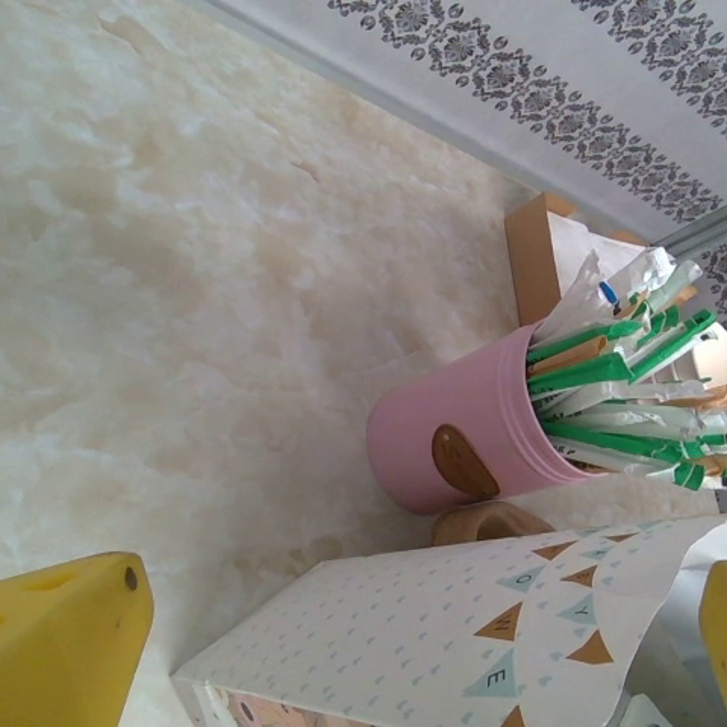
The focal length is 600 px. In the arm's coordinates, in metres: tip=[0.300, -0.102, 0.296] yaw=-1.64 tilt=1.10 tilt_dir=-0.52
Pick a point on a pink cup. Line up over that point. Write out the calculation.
Pink cup: pixel (456, 438)
Where the gripper would land: (48, 640)
Gap right in the picture ≈ 0.179 m
Gap up in the picture ≈ 0.122 m
Picture right, in the arm's axes = (cos(yaw), sin(yaw)) = (cos(-1.64), sin(-1.64)) = (-0.069, -0.998)
Picture up, in the arm's axes = (-sin(yaw), cos(yaw)) = (0.998, -0.069)
Move = gap right × picture right + gap up × picture up = 0.179 × (-0.069, -0.998) + 0.122 × (0.998, -0.069) = (0.109, -0.187) m
Target = tip + move = (0.300, -0.102) + (0.109, -0.187) = (0.409, -0.289) m
Distance to move = √(0.109² + (-0.187)²) = 0.216 m
Lined up before moving (within 0.02 m)? 0.216 ≥ 0.02, so no
